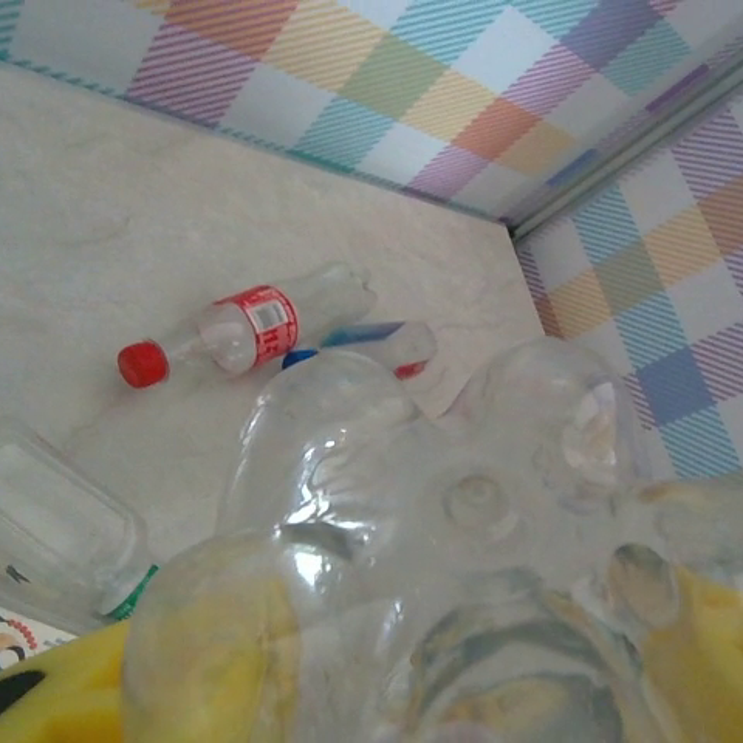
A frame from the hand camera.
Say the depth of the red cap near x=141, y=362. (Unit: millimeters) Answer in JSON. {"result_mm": 400}
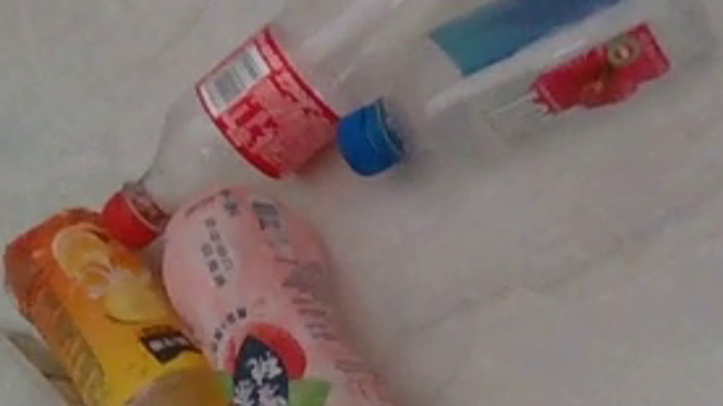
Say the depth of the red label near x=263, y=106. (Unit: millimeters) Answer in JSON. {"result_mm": 463}
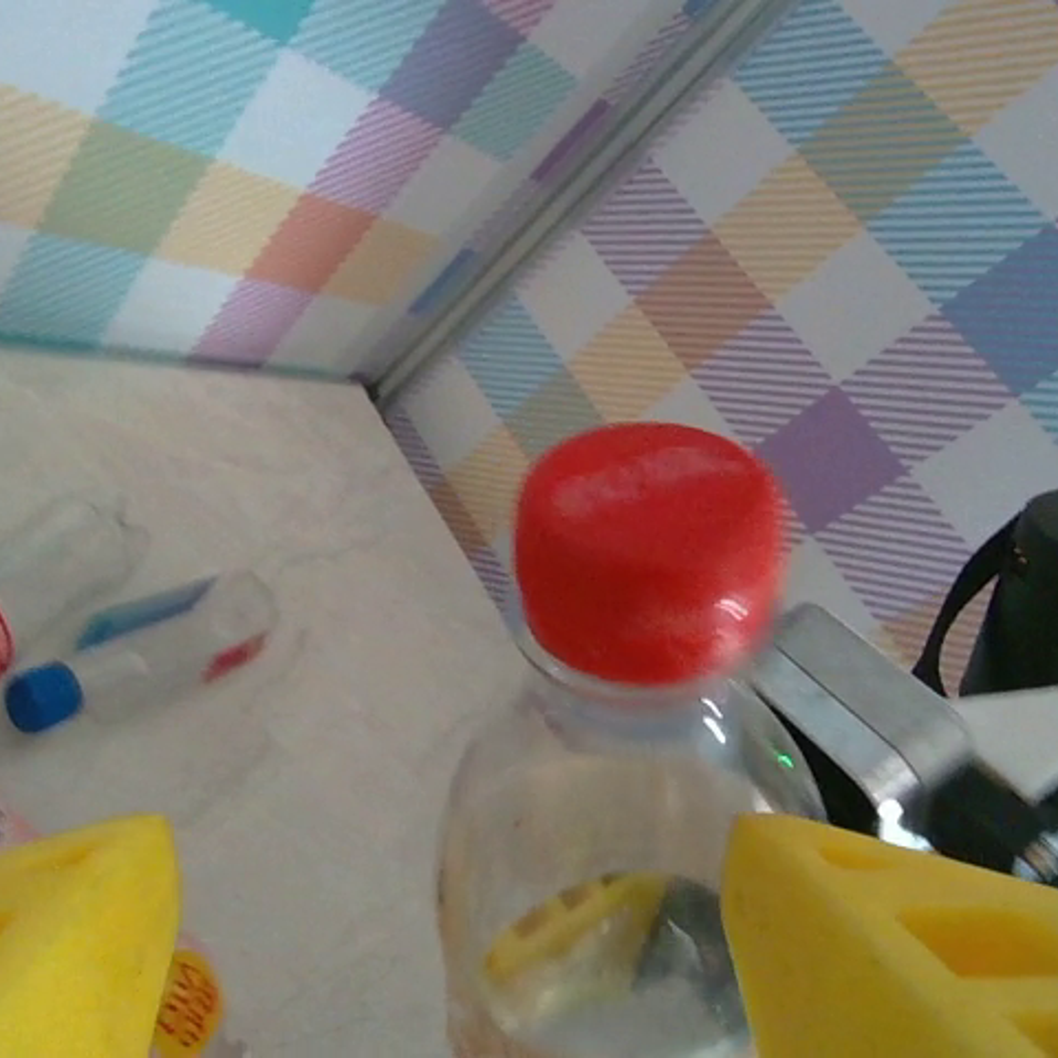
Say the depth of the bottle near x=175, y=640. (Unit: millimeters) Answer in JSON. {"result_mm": 472}
